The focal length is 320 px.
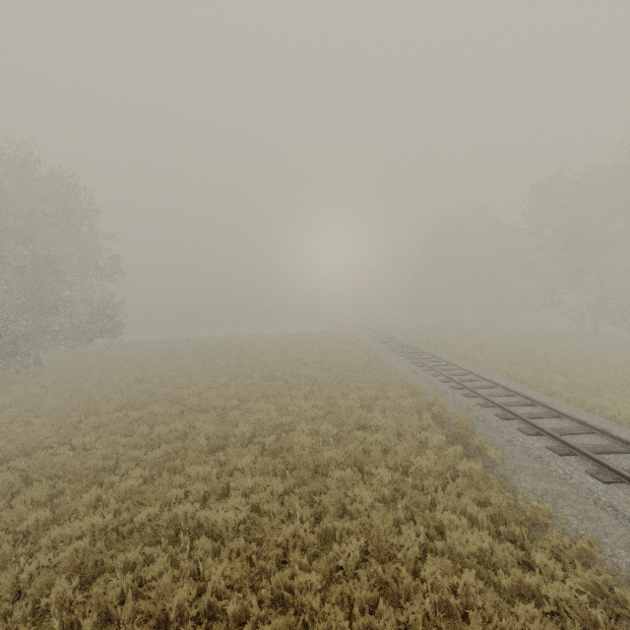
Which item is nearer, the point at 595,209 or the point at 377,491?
the point at 377,491

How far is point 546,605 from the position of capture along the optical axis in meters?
4.61

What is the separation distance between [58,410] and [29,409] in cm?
121

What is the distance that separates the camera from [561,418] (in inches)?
411

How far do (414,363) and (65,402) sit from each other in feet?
63.0

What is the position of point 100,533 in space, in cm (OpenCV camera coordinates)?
(-434, 442, 639)

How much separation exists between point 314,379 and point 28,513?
13046 mm

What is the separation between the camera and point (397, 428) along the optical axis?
1094 cm

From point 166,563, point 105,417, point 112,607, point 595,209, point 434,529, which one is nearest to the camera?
point 112,607

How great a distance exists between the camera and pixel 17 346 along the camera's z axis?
61.4 ft

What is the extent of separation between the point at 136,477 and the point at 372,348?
21910mm

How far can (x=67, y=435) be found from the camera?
10891mm

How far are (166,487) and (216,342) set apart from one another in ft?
103

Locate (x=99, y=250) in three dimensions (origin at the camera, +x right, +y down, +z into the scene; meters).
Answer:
(-19.35, -5.80, 28.34)

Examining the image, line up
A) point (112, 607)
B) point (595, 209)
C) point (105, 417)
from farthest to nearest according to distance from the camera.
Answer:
point (595, 209) > point (105, 417) > point (112, 607)

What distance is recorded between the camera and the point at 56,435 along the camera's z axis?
11016 millimetres

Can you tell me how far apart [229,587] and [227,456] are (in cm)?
425

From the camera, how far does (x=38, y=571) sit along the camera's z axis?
5.46 metres

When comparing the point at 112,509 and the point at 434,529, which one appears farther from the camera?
the point at 112,509

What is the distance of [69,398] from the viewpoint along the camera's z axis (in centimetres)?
1616

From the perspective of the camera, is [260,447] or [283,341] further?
[283,341]

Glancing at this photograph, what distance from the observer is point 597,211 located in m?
29.0
